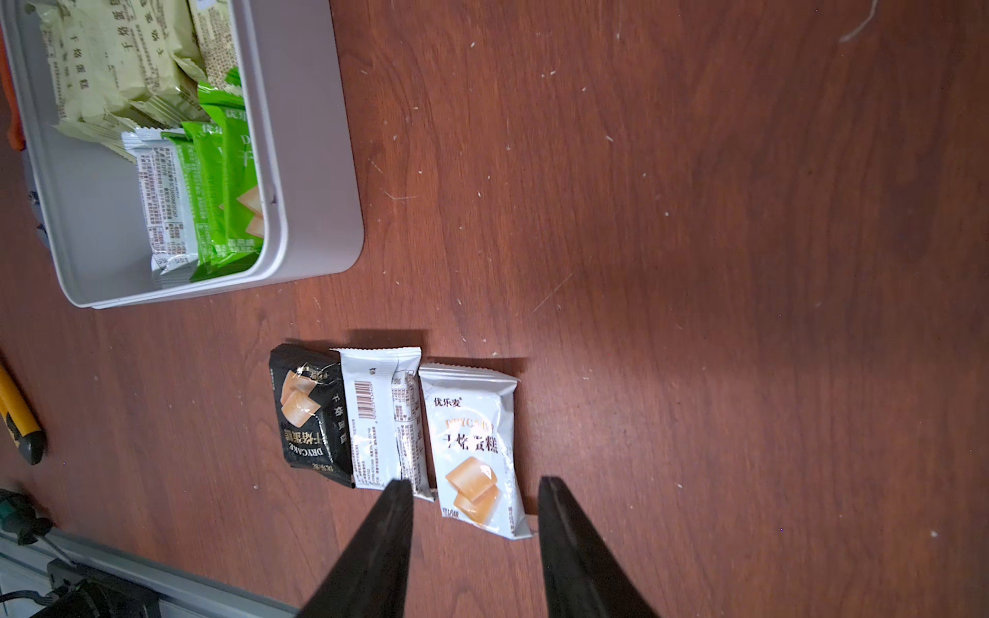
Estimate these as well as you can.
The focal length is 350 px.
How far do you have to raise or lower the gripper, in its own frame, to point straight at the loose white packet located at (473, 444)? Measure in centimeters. 4.3cm down.
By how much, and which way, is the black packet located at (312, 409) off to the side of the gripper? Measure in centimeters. 9.8cm left.
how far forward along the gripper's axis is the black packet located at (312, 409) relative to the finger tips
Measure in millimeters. 90mm.
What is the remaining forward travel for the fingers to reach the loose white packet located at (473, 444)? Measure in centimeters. 5.9cm.
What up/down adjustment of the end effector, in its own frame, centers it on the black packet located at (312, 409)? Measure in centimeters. 5.0cm down.
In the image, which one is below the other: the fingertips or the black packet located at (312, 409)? The fingertips.
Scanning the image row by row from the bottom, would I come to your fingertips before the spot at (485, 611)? No.
